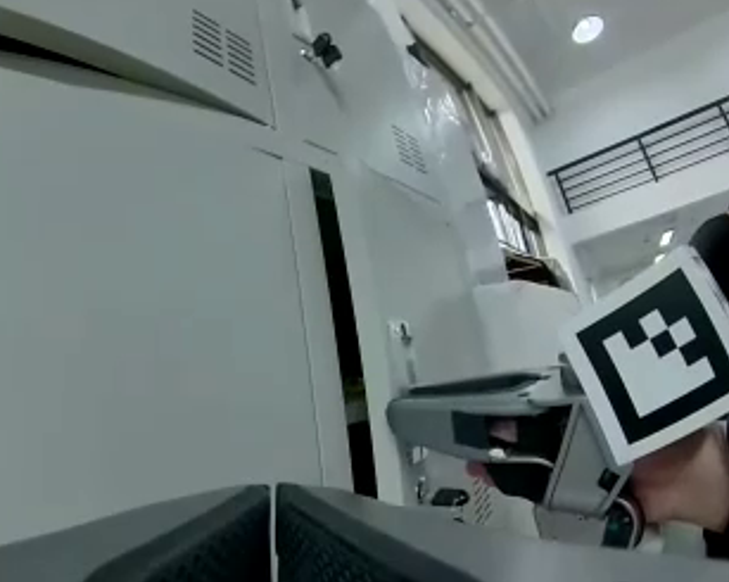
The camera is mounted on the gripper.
In this photo, does pixel (217, 243) lie less than 0.4 m from the point the shot was taken from? Yes or no? Yes
In this photo, does pixel (480, 319) lie less than 0.2 m from the point the shot was taken from? Yes or no? No
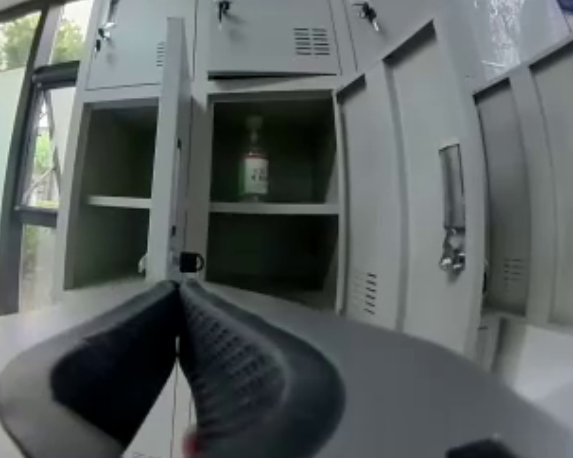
In this photo, does pixel (381, 256) lie less than 0.2 m from the point the shot was taken from? Yes or no? No
In this photo, does pixel (178, 288) lie less than 0.2 m from the point the shot was taken from? Yes or no? Yes
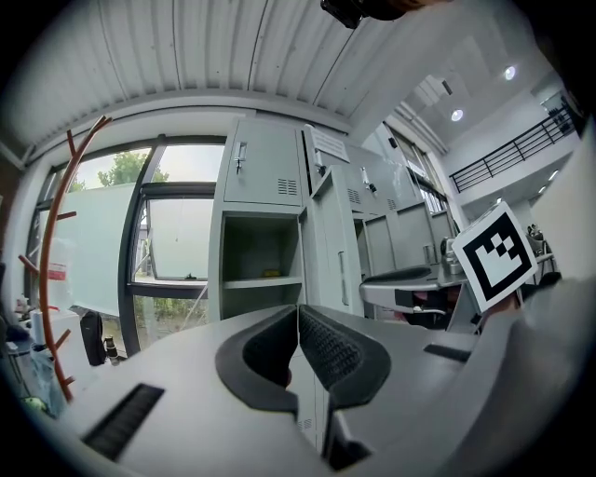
In this photo, does pixel (195, 192) lie less than 0.8 m from the point the shot was taken from? Yes or no? No
In this photo, does pixel (356, 109) lie less than 0.9 m from the point the shot was taken from? Yes or no? No
